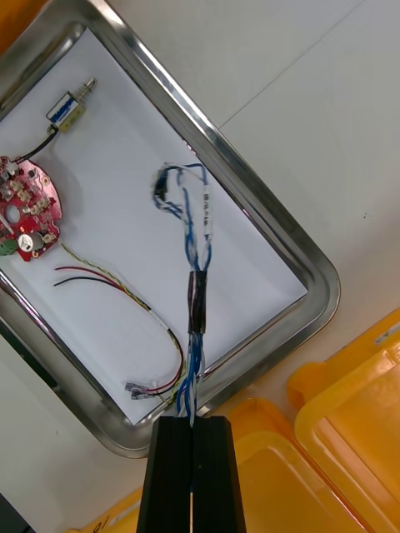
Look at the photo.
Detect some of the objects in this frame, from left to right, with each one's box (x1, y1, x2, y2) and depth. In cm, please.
1. red circuit board: [0, 157, 62, 262], 29.1 cm
2. silver metal tray: [0, 0, 340, 457], 26.9 cm
3. white paper sheet: [0, 31, 306, 422], 29.5 cm
4. small solenoid: [46, 78, 97, 132], 27.6 cm
5. yellow plastic bin: [65, 488, 142, 533], 27.7 cm
6. yellow plastic bin: [229, 399, 368, 533], 32.0 cm
7. yellow plastic bin: [287, 309, 400, 411], 28.8 cm
8. yellow plastic bin: [295, 334, 400, 533], 30.8 cm

